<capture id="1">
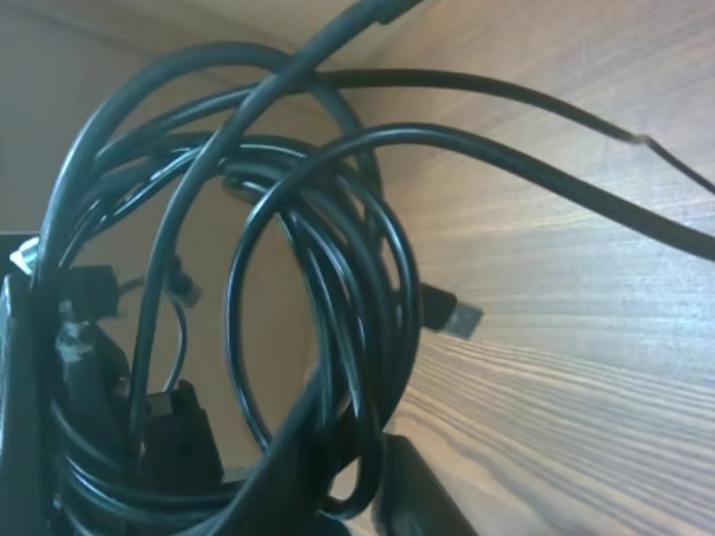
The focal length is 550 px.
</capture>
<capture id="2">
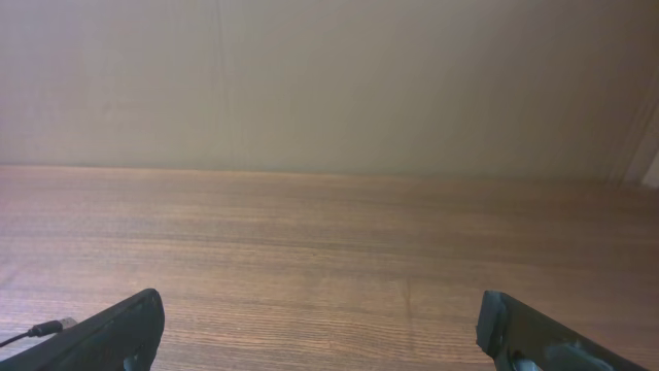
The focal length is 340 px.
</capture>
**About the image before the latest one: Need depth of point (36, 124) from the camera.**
33.7 inches.

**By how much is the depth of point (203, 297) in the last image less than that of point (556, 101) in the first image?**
7.8 inches.

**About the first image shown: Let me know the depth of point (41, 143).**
33.8 inches.

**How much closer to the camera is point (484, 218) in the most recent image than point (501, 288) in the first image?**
3.6 inches.

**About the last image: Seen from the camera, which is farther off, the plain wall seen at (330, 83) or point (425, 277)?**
The plain wall seen at (330, 83).

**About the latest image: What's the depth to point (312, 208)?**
20.4 inches.

